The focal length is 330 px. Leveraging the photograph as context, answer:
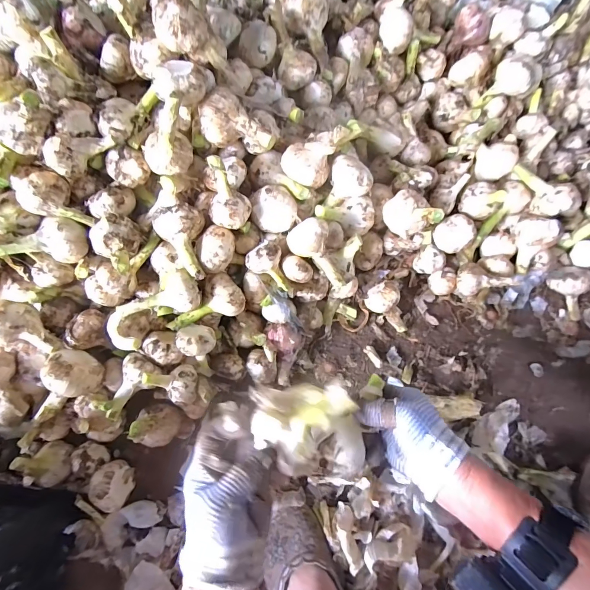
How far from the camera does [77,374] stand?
406 mm

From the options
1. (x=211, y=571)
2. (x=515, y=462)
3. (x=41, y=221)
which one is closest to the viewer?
(x=211, y=571)

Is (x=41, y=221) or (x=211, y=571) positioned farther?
(x=41, y=221)

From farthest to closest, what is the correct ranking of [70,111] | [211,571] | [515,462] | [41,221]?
[515,462]
[41,221]
[70,111]
[211,571]

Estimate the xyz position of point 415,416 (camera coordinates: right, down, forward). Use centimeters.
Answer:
(11.1, 11.3, 30.9)

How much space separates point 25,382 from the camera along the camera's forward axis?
44.8cm

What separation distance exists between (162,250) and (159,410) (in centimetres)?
22.1

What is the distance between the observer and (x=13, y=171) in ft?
1.337

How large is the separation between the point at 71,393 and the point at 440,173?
23.83 inches

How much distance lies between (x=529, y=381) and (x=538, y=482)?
0.138m

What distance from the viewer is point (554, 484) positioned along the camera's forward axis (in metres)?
0.466

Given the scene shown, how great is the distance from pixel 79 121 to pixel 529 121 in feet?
2.135

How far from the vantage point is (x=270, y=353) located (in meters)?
0.470

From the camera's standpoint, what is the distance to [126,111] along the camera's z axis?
0.408 m

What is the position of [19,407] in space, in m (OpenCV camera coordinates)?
(-0.380, 0.156, 0.461)

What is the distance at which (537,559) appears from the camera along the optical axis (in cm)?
24.4

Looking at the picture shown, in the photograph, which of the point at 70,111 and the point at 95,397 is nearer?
the point at 70,111

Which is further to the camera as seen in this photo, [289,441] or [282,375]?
[282,375]

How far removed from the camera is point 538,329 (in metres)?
0.528

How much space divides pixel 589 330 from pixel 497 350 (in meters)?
0.153

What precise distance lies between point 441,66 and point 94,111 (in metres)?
0.532

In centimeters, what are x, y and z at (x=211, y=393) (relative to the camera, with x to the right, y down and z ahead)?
(-11.0, 12.9, 44.0)

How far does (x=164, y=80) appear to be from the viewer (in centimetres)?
36.9
